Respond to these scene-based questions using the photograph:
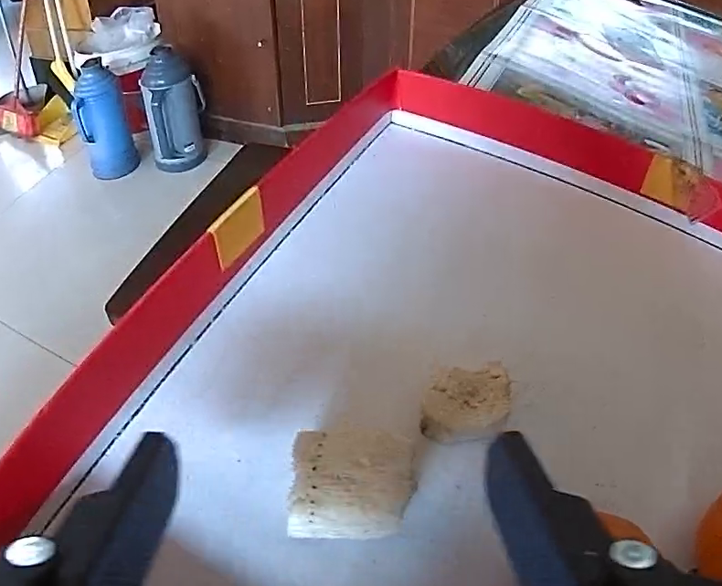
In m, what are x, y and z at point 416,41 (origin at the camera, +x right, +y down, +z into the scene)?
(0.152, -0.663, 1.376)

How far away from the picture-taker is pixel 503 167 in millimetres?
239

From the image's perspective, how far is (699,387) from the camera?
16.4 cm

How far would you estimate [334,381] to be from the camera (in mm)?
158

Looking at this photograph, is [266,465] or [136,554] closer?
[136,554]

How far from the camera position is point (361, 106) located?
228 millimetres

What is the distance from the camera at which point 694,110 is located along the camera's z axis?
33.8 centimetres

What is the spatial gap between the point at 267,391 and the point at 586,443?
0.092 m

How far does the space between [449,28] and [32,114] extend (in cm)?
147.6

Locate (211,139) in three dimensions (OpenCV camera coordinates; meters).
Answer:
(-0.466, -0.486, 1.681)

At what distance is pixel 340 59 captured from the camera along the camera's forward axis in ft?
4.821

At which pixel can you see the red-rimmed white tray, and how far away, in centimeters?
[172, 301], 15.1 centimeters

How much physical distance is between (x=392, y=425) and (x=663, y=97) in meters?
0.338

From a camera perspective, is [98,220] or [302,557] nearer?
[302,557]

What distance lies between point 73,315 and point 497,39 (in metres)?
1.130

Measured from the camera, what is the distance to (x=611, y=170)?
23.0 cm

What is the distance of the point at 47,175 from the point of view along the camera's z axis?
1.578 metres
